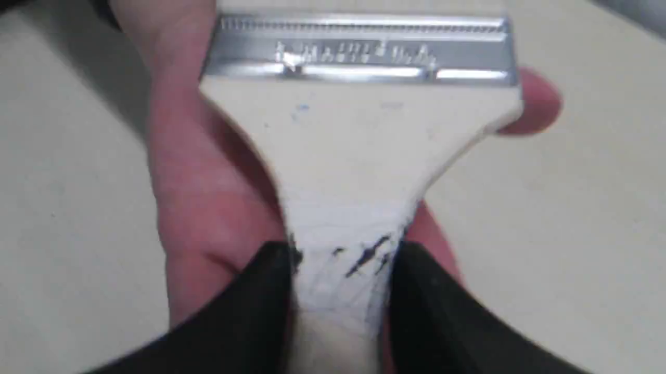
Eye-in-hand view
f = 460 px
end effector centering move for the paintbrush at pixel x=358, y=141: 0.3 centimetres right; 3.8 centimetres up
